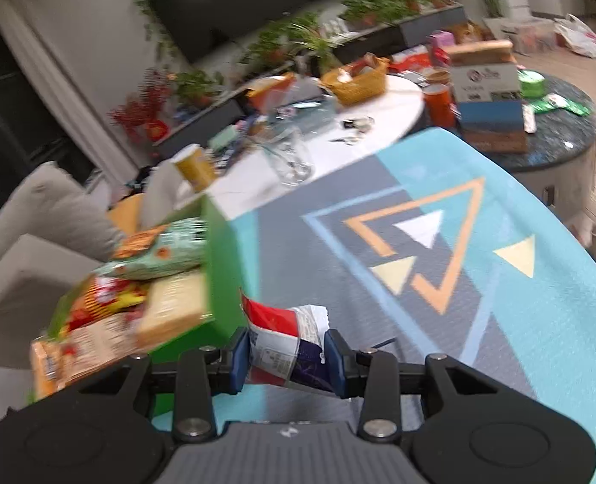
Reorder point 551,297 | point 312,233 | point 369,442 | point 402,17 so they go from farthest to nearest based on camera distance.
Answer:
point 402,17
point 312,233
point 551,297
point 369,442

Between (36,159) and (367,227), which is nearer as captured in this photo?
(367,227)

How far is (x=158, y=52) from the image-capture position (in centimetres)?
184.4

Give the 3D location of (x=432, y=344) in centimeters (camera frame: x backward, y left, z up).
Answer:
(-17.8, -8.5, -6.3)

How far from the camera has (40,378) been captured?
225 millimetres

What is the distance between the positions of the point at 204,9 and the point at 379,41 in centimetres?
126.2

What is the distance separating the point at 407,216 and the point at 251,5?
7.470 ft

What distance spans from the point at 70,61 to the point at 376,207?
8.298 feet

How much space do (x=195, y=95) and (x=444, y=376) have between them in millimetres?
2308

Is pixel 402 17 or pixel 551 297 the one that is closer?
pixel 551 297

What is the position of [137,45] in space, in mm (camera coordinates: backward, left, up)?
(-1766, 1140, 1451)

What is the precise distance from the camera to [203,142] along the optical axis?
7.016 ft

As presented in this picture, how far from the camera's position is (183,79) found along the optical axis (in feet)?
6.239

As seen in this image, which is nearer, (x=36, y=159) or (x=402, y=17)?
(x=36, y=159)

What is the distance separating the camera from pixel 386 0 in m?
1.770

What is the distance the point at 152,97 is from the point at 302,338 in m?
2.382

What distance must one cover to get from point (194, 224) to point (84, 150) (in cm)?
208.6

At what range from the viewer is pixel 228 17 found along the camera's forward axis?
1799 mm

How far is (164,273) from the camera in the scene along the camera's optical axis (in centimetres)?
29.3

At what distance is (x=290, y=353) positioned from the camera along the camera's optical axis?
0.388 feet

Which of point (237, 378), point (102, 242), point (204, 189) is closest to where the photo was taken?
point (237, 378)

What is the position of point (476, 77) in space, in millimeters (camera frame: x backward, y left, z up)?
(-454, -324, 303)

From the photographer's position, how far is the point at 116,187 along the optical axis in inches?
75.91
